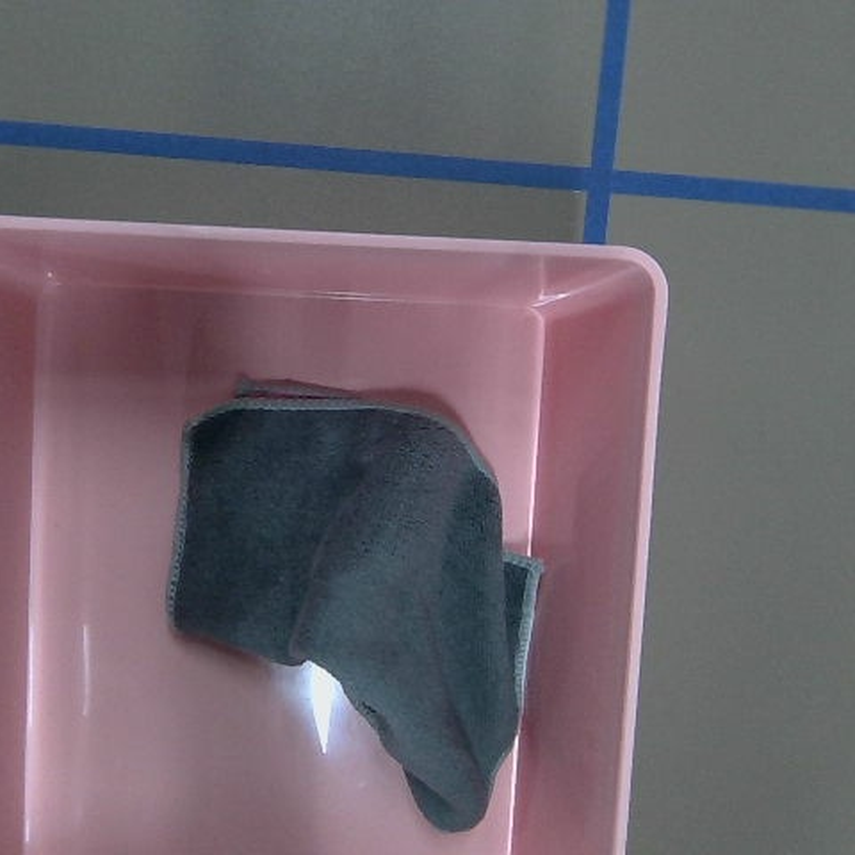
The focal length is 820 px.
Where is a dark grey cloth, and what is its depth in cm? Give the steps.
Location: (341, 517)
Edge pixels: (187, 429), (521, 684)
Size in the image = sqrt((521 - 187)**2 + (684 - 429)**2) = 420 px
Real size ~ 19.0 cm
Depth = focal length * real size / size in the image = 820 * 19.0 / 420 = 37.1 cm
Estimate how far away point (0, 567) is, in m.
0.340
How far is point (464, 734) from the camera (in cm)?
35.9
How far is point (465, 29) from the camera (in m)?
0.358
